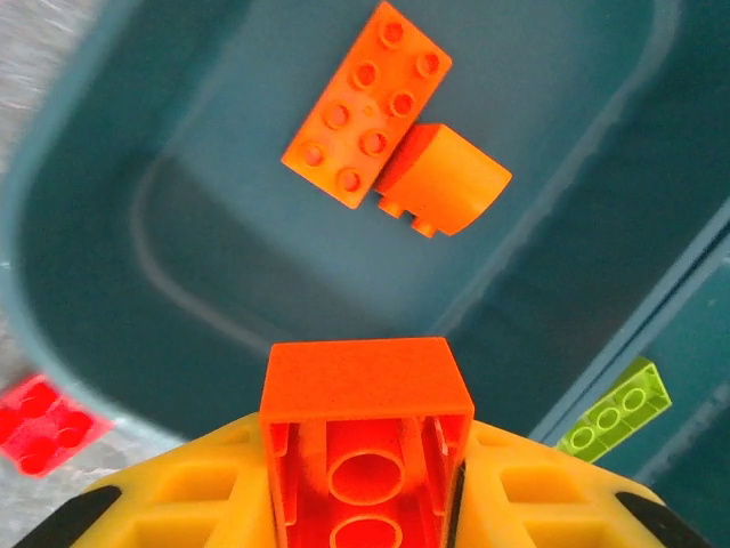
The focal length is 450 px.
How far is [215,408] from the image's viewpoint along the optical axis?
0.153 metres

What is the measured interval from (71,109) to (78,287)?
0.064 metres

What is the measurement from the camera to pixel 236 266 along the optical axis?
17.1 cm

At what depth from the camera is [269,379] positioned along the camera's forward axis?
0.072 metres

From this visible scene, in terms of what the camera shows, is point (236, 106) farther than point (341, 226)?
No

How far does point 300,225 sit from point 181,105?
57mm

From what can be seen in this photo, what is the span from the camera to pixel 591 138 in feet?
0.614

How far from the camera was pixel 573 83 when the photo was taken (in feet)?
0.589

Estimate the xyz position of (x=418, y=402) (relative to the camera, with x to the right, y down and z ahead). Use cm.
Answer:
(0.9, 1.9, 6.7)

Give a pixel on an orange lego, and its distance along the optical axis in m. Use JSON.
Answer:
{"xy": [365, 417], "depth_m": 0.066}

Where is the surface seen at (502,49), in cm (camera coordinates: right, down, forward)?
(5.5, -8.6, 17.0)

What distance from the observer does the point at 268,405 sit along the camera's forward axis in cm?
6.6

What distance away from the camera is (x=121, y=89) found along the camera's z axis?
0.110 metres

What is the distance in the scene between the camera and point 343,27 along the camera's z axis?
0.156 m

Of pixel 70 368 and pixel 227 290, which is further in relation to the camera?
pixel 227 290

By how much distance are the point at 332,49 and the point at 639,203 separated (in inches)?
4.86

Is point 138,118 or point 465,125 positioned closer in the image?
point 138,118

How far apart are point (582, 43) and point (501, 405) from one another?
14.4cm
